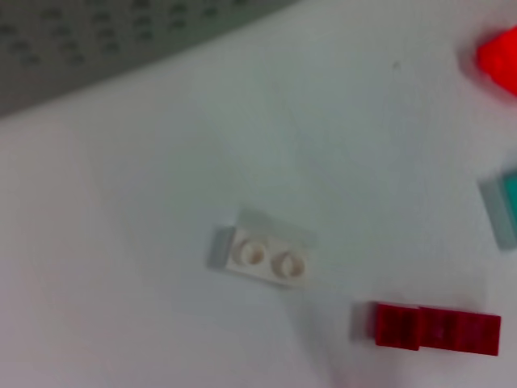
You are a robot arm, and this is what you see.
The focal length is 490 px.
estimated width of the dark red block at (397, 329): 0.6 inches
